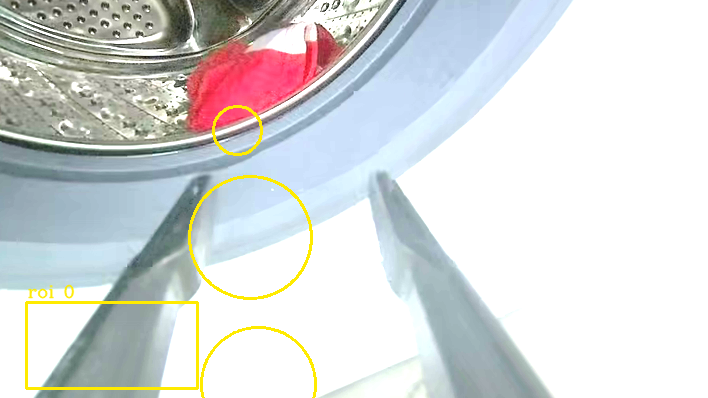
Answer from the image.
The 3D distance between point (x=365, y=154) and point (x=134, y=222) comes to 119 mm.
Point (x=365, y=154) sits 197 mm from the camera.
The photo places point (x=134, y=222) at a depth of 180 mm.
